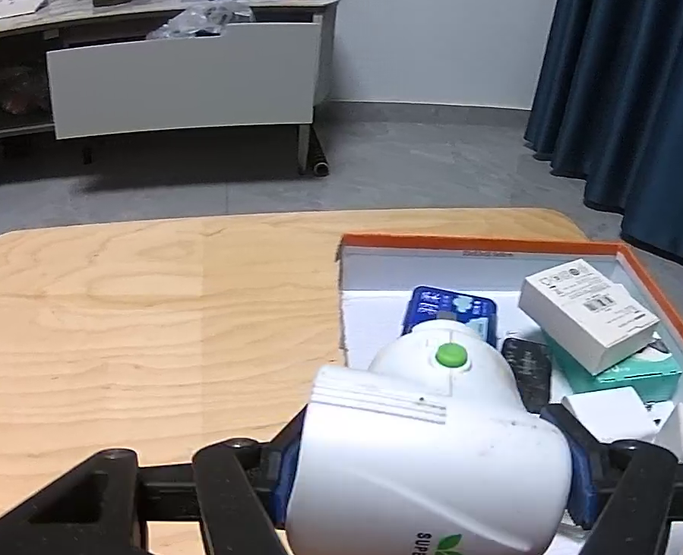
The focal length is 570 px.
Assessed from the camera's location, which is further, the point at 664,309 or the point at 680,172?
the point at 680,172

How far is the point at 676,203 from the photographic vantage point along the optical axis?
110.8 cm

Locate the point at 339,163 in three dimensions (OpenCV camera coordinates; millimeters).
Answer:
(-8, -294, 1454)

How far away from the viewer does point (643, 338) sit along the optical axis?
0.305 metres

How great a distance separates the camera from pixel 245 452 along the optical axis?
0.108 m

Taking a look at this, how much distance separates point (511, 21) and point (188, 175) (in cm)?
103.5

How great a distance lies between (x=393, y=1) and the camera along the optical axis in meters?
1.475

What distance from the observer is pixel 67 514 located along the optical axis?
0.081 meters

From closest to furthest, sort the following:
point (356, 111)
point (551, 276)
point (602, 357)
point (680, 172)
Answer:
point (602, 357)
point (551, 276)
point (680, 172)
point (356, 111)

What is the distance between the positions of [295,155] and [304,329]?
1154 millimetres

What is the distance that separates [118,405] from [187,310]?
94 millimetres

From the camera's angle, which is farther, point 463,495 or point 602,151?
point 602,151

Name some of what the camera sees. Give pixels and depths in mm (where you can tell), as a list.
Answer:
- white labelled box (588, 308): 313 mm
- blue box (451, 308)
- green button (450, 356): 121 mm
- black remote (527, 373)
- teal box (637, 373): 303 mm
- wooden table (98, 331): 362 mm

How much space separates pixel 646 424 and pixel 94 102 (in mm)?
1143

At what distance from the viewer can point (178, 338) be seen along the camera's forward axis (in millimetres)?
361

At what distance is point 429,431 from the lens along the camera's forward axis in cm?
10.0

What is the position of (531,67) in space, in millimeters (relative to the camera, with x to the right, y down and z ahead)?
(581, -670, 1636)

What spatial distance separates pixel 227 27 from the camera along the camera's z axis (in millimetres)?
1047
